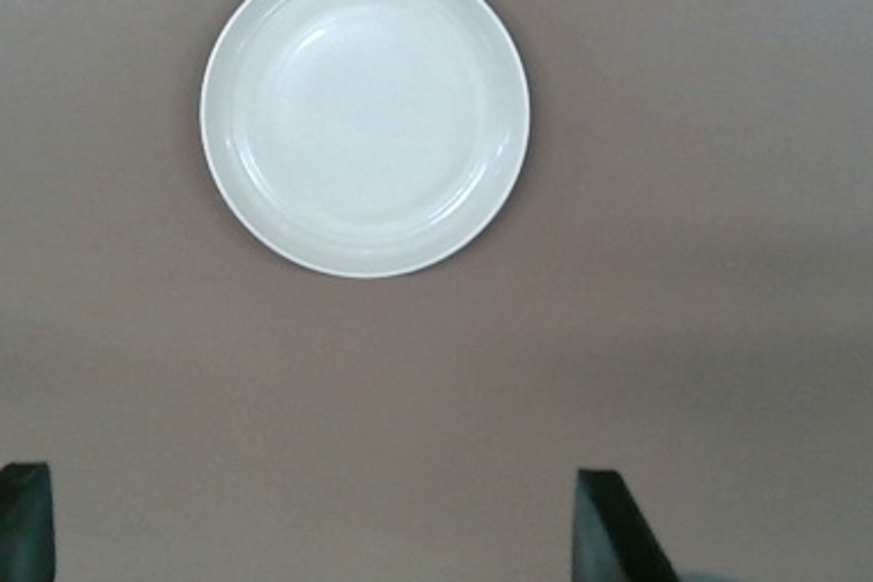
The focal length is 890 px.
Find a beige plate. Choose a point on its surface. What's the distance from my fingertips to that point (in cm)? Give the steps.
Where the fingertips would meet: at (320, 489), depth ~ 16.4 cm
Beige plate: at (363, 111), depth ~ 55.3 cm
Forward = object depth - fingertip depth = 55.3 - 16.4 = 38.9 cm
Right of the fingertips ~ 0.1 cm
Down from the fingertips ~ -9.4 cm
Straight-line distance = sqrt(forward**2 + right**2 + down**2) = sqrt(38.9**2 + 0.1**2 + (-9.4)**2) = 40.0 cm
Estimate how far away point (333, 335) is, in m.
0.581
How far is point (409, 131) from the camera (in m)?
0.554
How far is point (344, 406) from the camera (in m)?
0.588
